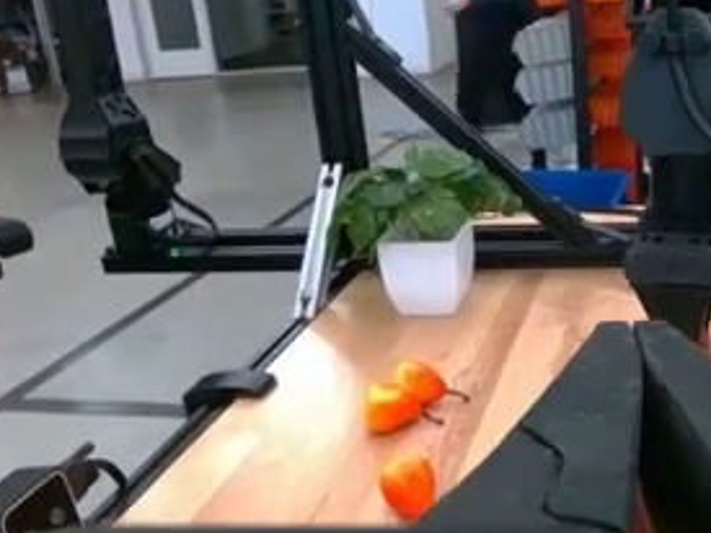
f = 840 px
Tell me which of the surface at (352, 94) and the surface at (334, 353) sits nearer to the lens.
Options: the surface at (334, 353) | the surface at (352, 94)
the surface at (334, 353)
Does the surface at (608, 9) or the surface at (226, 304) sit farther from the camera?
Options: the surface at (226, 304) | the surface at (608, 9)
the surface at (226, 304)
In terms of distance from the camera, by what margin does the surface at (223, 99) exceed the surface at (71, 9)?
Options: 46.9 ft | 26.5 ft | 14.9 ft
14.9 ft
What's the distance from my viewpoint to the surface at (107, 316)?
Options: 10.6 ft | 5.0 ft | 2.3 ft | 1.1 ft
10.6 ft
Give the 3D distance separating the surface at (608, 9) and the surface at (352, 94).
Options: 6.7 ft | 4.4 ft
6.7 ft
How far off is the surface at (226, 304) from the surface at (334, 353)?
Options: 8.3 ft | 31.1 ft | 12.9 ft | 20.0 ft
8.3 ft
